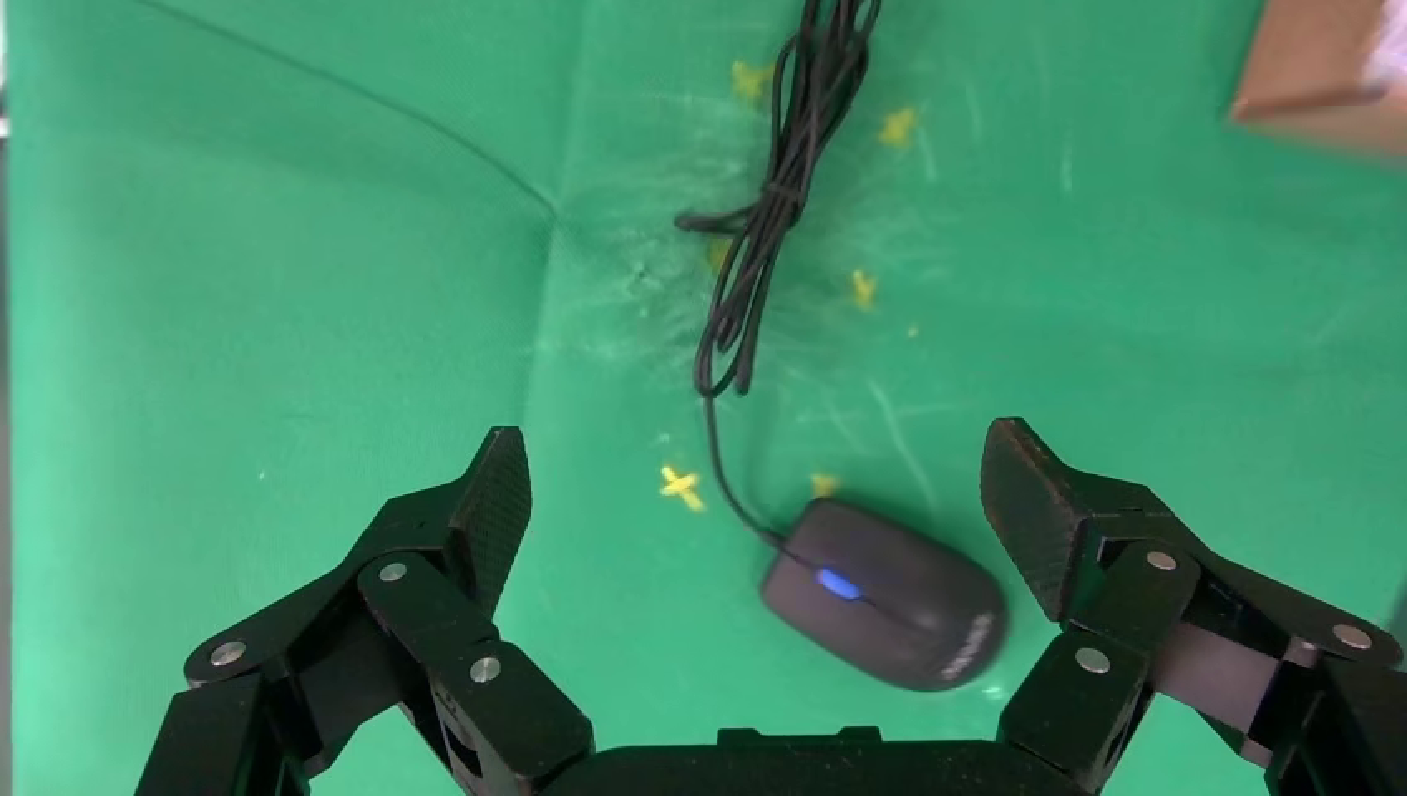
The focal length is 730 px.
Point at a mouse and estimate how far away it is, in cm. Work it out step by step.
Position in the image: (888, 592)
Endpoints: (856, 665), (922, 533)
Size in pixels = sqrt((922 - 856)^2 + (665 - 533)^2) = 148 px
Actual size: about 6.2 cm
Depth = focal length * actual size / size in pixels = 730 * 6.2 / 148 = 30.6 cm
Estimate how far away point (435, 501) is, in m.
0.12
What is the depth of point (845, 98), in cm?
24.5
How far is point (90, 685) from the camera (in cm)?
25.3
